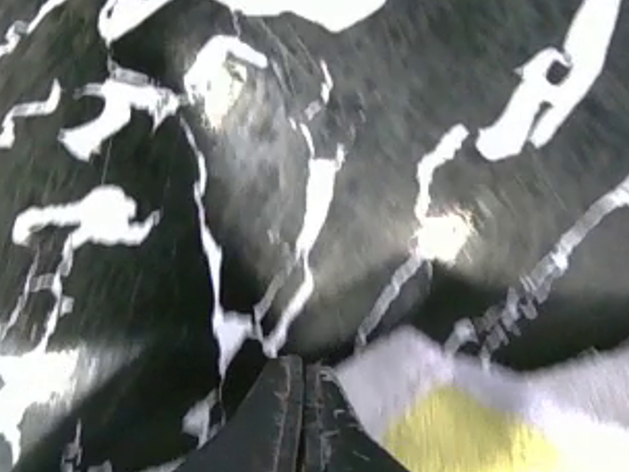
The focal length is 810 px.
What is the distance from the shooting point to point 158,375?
6.13 inches

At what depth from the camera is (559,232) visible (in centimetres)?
17.1

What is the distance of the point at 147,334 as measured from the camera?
0.498 feet

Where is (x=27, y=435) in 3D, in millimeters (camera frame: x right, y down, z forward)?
(-55, 38, 152)

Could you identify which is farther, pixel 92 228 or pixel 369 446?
pixel 92 228

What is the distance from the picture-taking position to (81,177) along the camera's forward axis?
137 millimetres

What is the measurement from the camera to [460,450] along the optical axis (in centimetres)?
18.3

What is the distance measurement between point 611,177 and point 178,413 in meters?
0.102

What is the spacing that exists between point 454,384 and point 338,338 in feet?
0.104

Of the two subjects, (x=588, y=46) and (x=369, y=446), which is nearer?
(x=369, y=446)

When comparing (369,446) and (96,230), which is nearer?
(369,446)

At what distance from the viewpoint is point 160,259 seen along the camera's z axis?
5.79 inches

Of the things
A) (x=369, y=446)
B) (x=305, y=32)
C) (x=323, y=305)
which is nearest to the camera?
(x=369, y=446)

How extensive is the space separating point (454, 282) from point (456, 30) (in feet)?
0.168

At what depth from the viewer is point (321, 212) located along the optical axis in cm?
15.3

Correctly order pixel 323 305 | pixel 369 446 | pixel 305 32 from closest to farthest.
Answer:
pixel 369 446 < pixel 305 32 < pixel 323 305

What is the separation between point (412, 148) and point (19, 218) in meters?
0.072

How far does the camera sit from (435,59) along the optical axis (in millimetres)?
148

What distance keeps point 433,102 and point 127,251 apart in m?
0.062

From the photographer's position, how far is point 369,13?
0.465 feet

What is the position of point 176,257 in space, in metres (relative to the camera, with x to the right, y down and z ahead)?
(-0.025, 0.004, 0.148)

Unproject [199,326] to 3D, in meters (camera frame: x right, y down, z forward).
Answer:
(-0.022, 0.017, 0.154)

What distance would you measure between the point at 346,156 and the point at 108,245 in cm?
4.6
